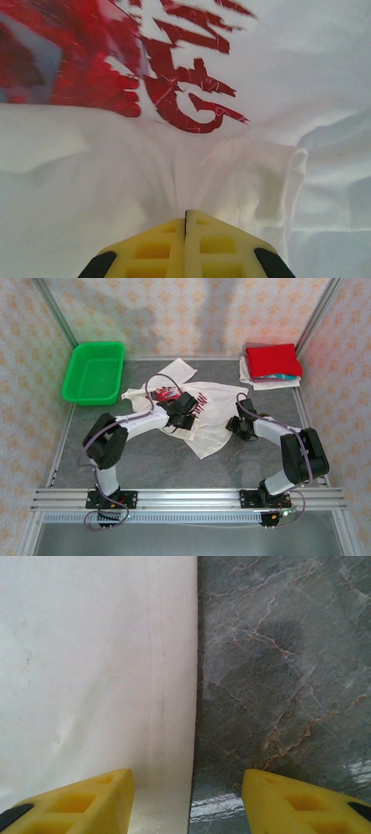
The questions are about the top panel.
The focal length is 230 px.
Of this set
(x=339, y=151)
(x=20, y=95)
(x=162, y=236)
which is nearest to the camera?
(x=162, y=236)

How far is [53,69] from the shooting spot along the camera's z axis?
13.1cm

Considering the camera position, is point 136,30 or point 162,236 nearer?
point 162,236

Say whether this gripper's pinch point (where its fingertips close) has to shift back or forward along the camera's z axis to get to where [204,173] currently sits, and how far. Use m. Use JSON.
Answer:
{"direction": "forward", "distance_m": 0.041}

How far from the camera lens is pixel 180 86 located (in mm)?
141

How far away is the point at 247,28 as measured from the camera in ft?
0.473

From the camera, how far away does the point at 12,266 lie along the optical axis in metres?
0.124

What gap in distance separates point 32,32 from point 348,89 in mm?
200

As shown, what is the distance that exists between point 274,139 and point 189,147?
5.5 centimetres

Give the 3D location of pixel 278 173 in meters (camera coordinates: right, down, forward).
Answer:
(0.056, 0.020, 0.132)

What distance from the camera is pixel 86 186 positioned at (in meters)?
0.129

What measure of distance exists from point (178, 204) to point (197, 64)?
0.085m

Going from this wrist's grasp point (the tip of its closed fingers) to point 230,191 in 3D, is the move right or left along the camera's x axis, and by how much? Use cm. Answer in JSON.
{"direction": "right", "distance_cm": 2.6}

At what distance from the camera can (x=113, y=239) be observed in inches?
5.01

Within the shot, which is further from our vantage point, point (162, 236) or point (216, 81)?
point (216, 81)

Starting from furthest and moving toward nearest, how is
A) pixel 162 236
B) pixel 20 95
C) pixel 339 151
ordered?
1. pixel 339 151
2. pixel 20 95
3. pixel 162 236

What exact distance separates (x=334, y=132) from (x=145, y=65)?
13.0cm

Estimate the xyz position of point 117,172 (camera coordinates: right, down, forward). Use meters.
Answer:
(-0.038, 0.019, 0.132)

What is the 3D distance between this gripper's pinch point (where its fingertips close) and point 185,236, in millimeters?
22

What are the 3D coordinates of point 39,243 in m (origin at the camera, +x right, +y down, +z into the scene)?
(-0.080, 0.058, 0.126)

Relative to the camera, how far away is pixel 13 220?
12.5cm

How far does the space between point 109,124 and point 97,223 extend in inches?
2.25

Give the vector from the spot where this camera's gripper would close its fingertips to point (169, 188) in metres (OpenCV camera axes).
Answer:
(-0.009, -0.006, 0.039)

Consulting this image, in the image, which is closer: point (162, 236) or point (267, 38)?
point (162, 236)

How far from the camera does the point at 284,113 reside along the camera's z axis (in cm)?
14.6

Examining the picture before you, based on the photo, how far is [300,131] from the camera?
147 millimetres

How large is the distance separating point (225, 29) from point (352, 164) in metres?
0.123
